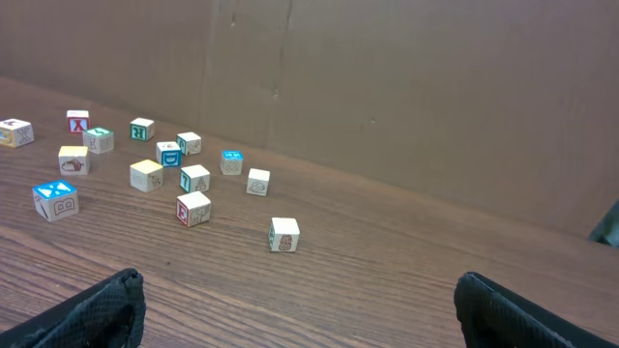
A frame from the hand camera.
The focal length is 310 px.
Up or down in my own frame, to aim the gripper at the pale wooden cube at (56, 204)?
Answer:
down
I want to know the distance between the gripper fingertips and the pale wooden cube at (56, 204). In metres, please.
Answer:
0.361 m
